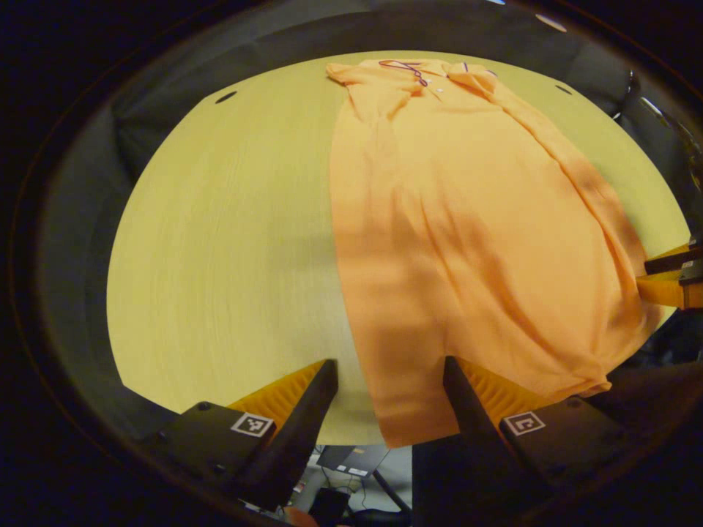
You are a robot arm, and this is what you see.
What's the camera-distance offset of the surface at (412, 132) beyond the surface at (365, 414)?
=> 2.6 inches
If you measured straight from the surface at (365, 414) to the surface at (553, 230) with a ruler, what would you get?
=> 8.7 inches
Depth estimate for the surface at (376, 98), please.
=> 8.9 inches
Pick the nearer of the surface at (244, 281) and the surface at (390, 439).
=> The surface at (390, 439)
